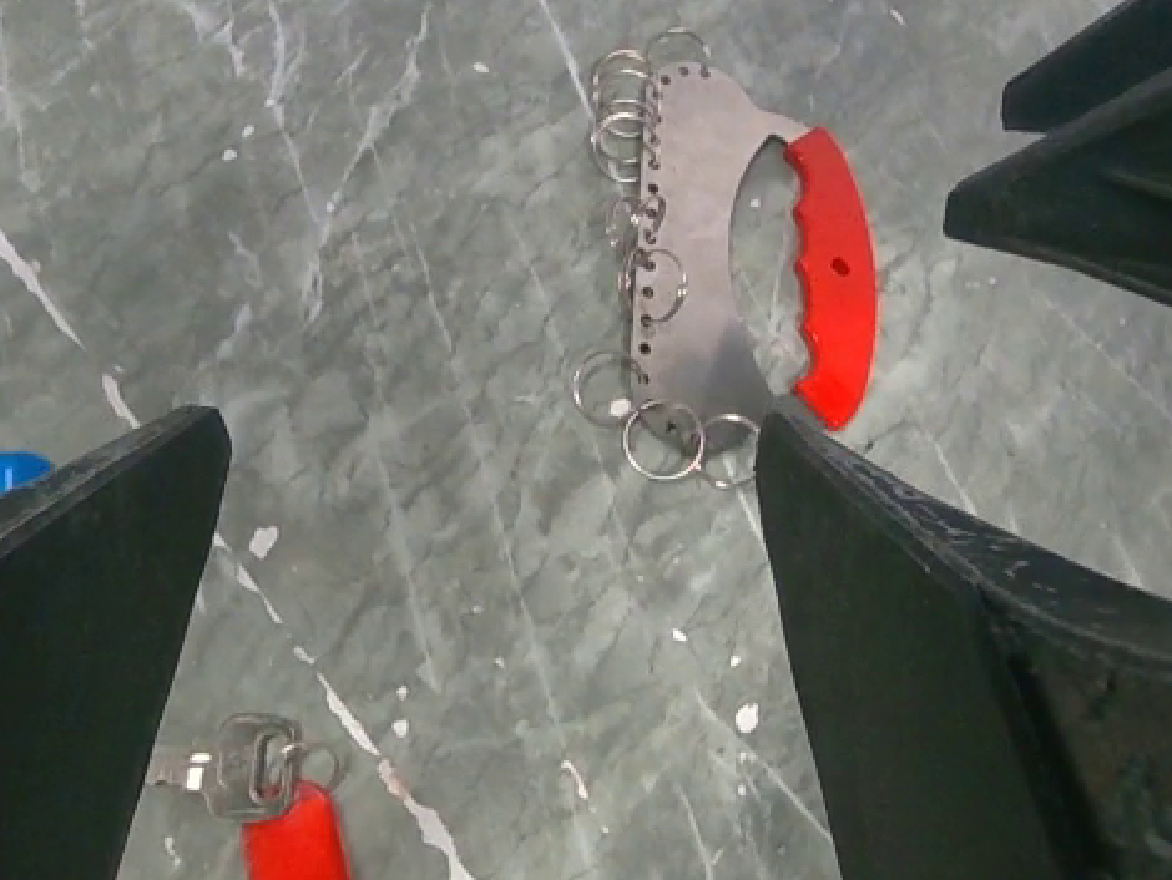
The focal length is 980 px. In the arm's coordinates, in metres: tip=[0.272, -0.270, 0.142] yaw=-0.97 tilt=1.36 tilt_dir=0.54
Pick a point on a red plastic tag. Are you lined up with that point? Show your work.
Red plastic tag: at (297, 871)
Where the gripper would land if lowered straight down: (412, 605)
Offset right in the image ~ -0.024 m
Offset up in the image ~ -0.063 m
Image right, in the arm's axes = (cos(yaw), sin(yaw)) = (cos(-0.97), sin(-0.97)) = (0.565, -0.825)
Image up, in the arm's axes = (-sin(yaw), cos(yaw)) = (0.825, 0.565)
Move = offset right * image right + offset up * image up = -0.024 * (0.565, -0.825) + (-0.063) * (0.825, 0.565) = (-0.066, -0.016) m
Target = tip + move = (0.272, -0.270) + (-0.066, -0.016) = (0.206, -0.286) m
Distance to move = sqrt((-0.066)**2 + (-0.016)**2) = 0.068 m
Lined up (within 0.02 m)? 0.068 >= 0.02, so no
